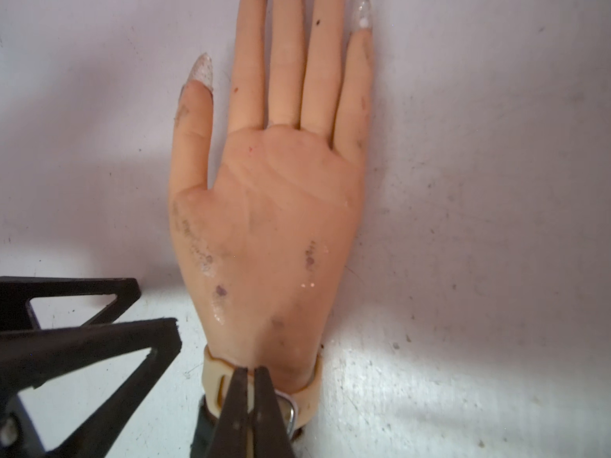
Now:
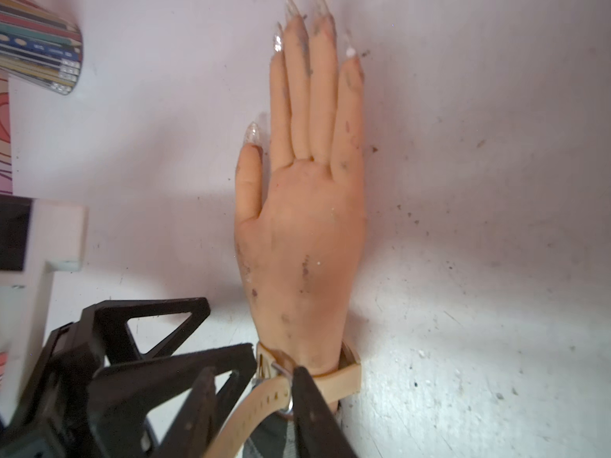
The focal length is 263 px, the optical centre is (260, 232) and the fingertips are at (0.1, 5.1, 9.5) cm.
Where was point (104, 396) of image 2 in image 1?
out of view
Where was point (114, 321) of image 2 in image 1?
[10, 300]
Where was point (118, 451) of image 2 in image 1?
out of view
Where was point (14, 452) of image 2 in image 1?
out of view
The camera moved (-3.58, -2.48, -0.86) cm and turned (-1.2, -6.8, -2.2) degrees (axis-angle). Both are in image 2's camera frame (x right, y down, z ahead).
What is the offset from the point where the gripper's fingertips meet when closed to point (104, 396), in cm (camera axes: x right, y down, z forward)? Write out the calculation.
In image 1: out of view, so can't triangulate
Depth ≈ 10.3 cm
Right of the camera ≈ -6.1 cm
Down from the camera ≈ 6.0 cm
From the fingertips = (right, down, depth) − fingertips = (-6.1, 6.0, 10.3) − (0.1, 5.1, 9.5) = (-6.2, 0.9, 0.8) cm
Between the fingers? no
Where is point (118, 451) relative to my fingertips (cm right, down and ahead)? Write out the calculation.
In image 1: out of view, so can't triangulate
Depth ≈ 10.5 cm
Right of the camera ≈ -5.7 cm
Down from the camera ≈ 8.2 cm
From the fingertips = (right, down, depth) − fingertips = (-5.7, 8.2, 10.5) − (0.1, 5.1, 9.5) = (-5.8, 3.1, 1.0) cm
Between the fingers? no
